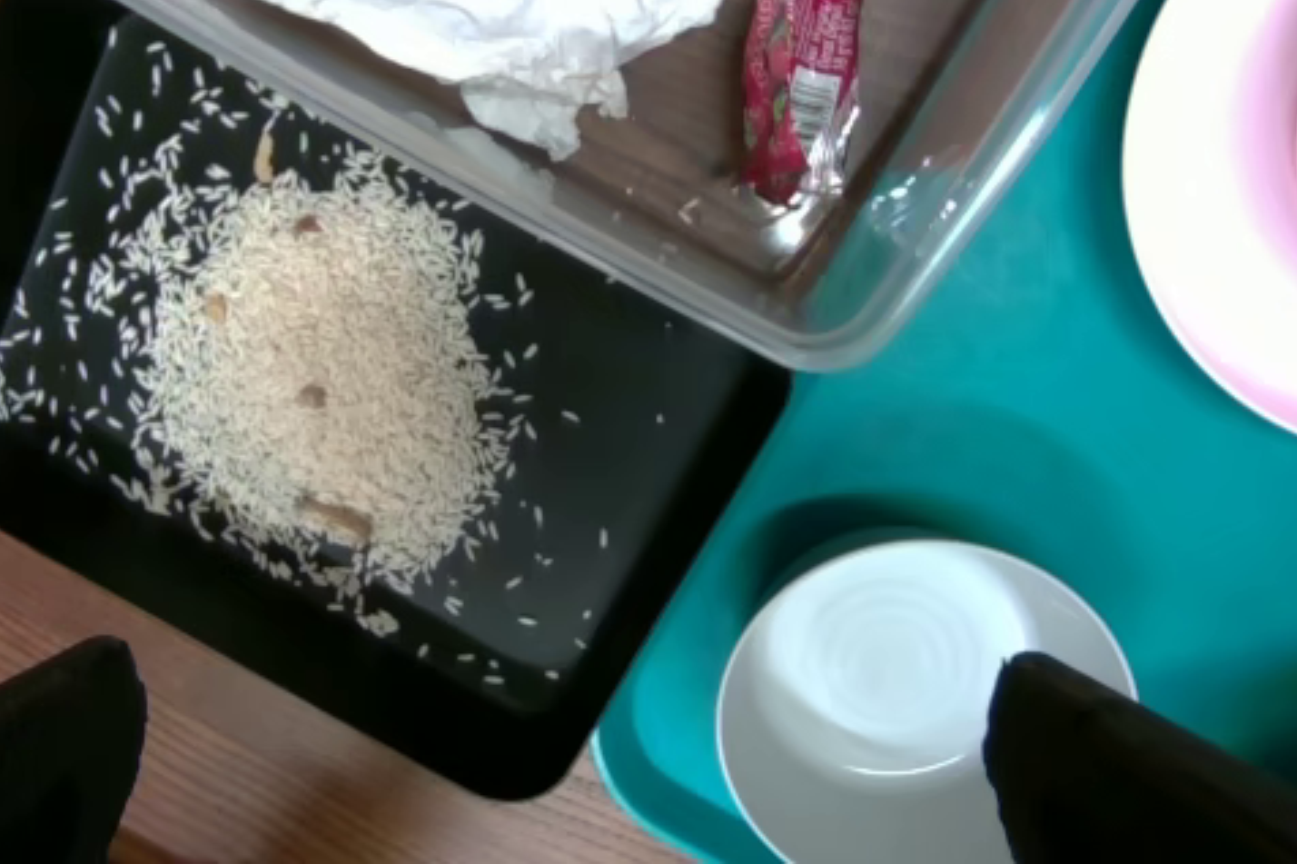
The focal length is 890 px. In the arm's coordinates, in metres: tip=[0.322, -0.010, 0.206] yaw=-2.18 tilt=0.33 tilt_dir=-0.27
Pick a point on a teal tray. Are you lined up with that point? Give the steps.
Teal tray: at (1036, 437)
Going straight down, the gripper lands at: (644, 375)
Gap right in the image ≈ 0.130 m
Gap up in the image ≈ -0.017 m
Image right, in the arm's axes = (cos(yaw), sin(yaw)) = (cos(-2.18), sin(-2.18)) = (-0.572, -0.820)
Image up, in the arm's axes = (-sin(yaw), cos(yaw)) = (0.820, -0.572)
Move = gap right × image right + gap up × image up = 0.130 × (-0.572, -0.820) + (-0.017) × (0.820, -0.572) = (-0.088, -0.097) m
New position = tip + move = (0.322, -0.010) + (-0.088, -0.097) = (0.234, -0.107) m
Length of the move = √((-0.088)² + (-0.097)²) = 0.131 m
Lined up (within 0.02 m)? 0.131 ≥ 0.02, so no
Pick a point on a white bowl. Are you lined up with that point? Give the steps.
White bowl: at (873, 655)
Going straight down, the gripper lands at: (644, 375)
Gap right in the image ≈ 0.081 m
Gap up in the image ≈ -0.095 m
Image right, in the arm's axes = (cos(yaw), sin(yaw)) = (cos(-2.18), sin(-2.18)) = (-0.572, -0.820)
Image up, in the arm's axes = (-sin(yaw), cos(yaw)) = (0.820, -0.572)
Move = gap right × image right + gap up × image up = 0.081 × (-0.572, -0.820) + (-0.095) × (0.820, -0.572) = (-0.124, -0.012) m
New position = tip + move = (0.322, -0.010) + (-0.124, -0.012) = (0.198, -0.022) m
Length of the move = √((-0.124)² + (-0.012)²) = 0.125 m
Lined up (within 0.02 m)? 0.125 ≥ 0.02, so no
